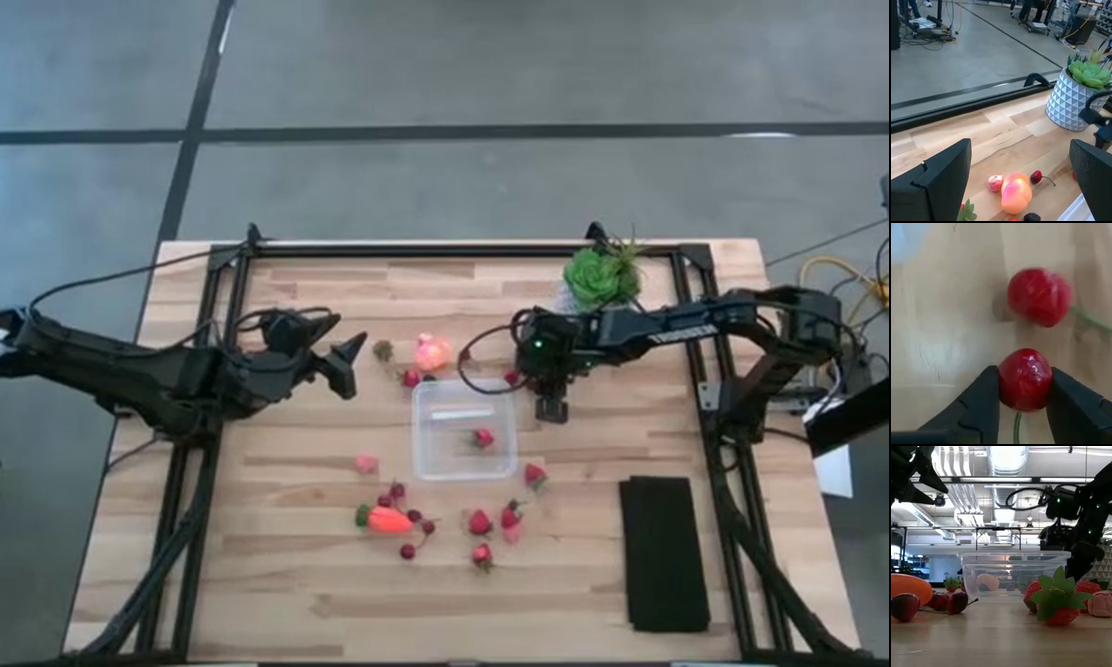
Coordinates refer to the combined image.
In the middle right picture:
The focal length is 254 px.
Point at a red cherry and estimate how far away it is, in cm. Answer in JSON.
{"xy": [1024, 378], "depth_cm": 9.1}
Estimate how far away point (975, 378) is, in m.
0.118
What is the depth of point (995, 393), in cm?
8.2
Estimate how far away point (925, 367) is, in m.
0.118
